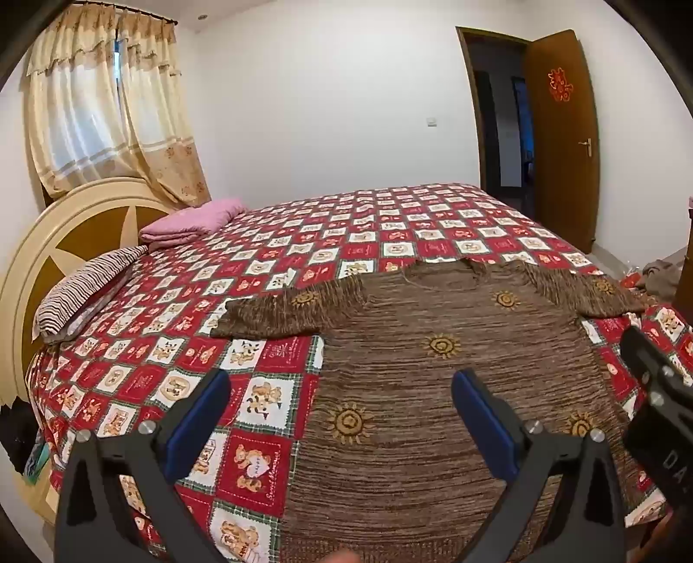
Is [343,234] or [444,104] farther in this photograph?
[444,104]

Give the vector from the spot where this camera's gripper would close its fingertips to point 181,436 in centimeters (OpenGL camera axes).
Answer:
(-5.0, -1.0, 6.5)

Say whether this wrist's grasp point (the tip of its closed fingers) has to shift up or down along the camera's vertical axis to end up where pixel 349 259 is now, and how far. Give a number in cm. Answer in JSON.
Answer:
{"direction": "up", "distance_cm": 12.0}

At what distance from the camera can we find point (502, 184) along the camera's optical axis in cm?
326.2

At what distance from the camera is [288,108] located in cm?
176.9

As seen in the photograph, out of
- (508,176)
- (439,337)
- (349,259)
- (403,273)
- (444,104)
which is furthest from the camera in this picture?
(508,176)

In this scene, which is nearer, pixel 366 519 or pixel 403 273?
pixel 366 519

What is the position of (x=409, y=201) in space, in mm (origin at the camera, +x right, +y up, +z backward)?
(300, 400, -1048)

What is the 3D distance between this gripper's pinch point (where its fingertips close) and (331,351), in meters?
0.24

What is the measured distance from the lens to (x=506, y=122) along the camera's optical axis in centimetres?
274.9

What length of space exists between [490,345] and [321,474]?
0.862 feet

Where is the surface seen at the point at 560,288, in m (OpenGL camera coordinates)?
(0.398, 0.013, -0.355)

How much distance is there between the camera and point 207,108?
1.67 meters

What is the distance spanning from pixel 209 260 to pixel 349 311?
633 millimetres

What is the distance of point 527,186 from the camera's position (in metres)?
3.15

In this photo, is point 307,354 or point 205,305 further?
point 205,305

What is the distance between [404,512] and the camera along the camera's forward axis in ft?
0.58

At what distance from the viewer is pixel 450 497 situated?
176mm

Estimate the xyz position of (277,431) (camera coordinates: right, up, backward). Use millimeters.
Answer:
(-70, -155, -270)

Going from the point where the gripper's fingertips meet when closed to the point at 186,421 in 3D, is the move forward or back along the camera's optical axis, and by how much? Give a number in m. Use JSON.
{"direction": "back", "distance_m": 0.059}

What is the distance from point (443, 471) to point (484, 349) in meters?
0.17

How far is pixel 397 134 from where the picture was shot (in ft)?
6.18

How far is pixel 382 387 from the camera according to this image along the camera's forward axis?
0.30 m

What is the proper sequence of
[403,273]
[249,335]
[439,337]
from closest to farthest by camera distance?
[439,337], [249,335], [403,273]

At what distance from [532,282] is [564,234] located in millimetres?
2369

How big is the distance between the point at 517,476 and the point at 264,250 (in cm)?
84.2

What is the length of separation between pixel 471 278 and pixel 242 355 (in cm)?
43.3
